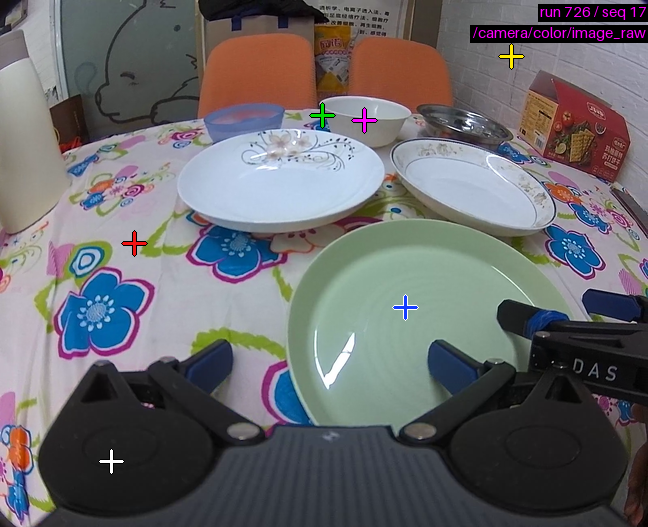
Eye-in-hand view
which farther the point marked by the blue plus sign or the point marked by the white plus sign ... point marked by the blue plus sign
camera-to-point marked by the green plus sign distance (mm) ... 457
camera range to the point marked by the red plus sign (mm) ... 213
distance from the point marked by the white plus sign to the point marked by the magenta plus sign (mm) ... 350
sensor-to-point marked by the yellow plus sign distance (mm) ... 672
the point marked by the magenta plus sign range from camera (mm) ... 310
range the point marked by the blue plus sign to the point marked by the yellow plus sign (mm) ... 1022
